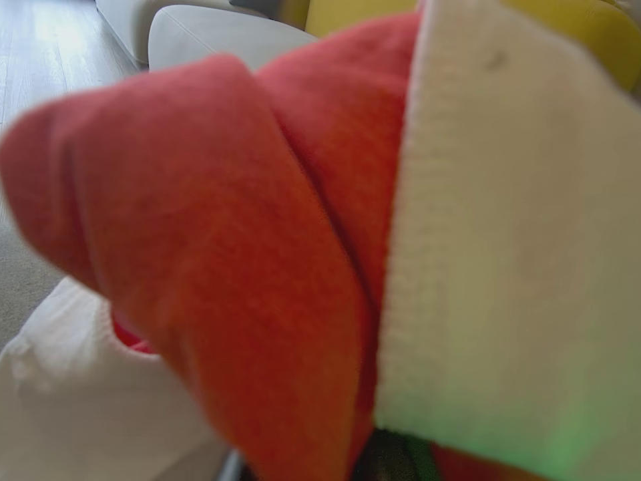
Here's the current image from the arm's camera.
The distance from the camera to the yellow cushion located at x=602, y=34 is 60.0 centimeters.
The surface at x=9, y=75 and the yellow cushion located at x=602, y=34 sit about 177.6 centimeters from each other.
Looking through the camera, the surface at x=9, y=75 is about 117.4 centimeters away.
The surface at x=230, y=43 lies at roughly 79.0 centimeters from the camera.
